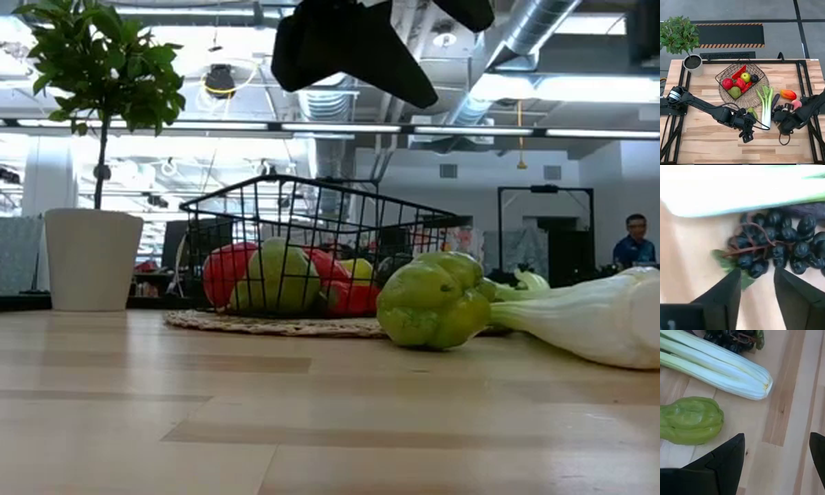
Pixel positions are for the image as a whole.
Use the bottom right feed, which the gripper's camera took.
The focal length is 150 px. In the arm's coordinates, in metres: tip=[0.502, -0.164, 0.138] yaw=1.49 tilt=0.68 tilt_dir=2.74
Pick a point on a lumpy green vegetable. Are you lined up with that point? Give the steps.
Lumpy green vegetable: pixel (679, 420)
Going straight down, the gripper lands at: (748, 449)
Gap right in the image ≈ -0.091 m
Gap up in the image ≈ 0.029 m
Image right, in the arm's axes = (cos(yaw), sin(yaw)) = (cos(1.49), sin(1.49)) = (0.081, 0.997)
Image up, in the arm's axes = (-sin(yaw), cos(yaw)) = (-0.997, 0.081)
Move = gap right × image right + gap up × image up = -0.091 × (0.081, 0.997) + 0.029 × (-0.997, 0.081) = (-0.036, -0.088) m
Target = tip + move = (0.502, -0.164) + (-0.036, -0.088) = (0.466, -0.252) m
Length of the move = √((-0.036)² + (-0.088)²) = 0.095 m
Lined up (within 0.02 m)? 0.095 ≥ 0.02, so no
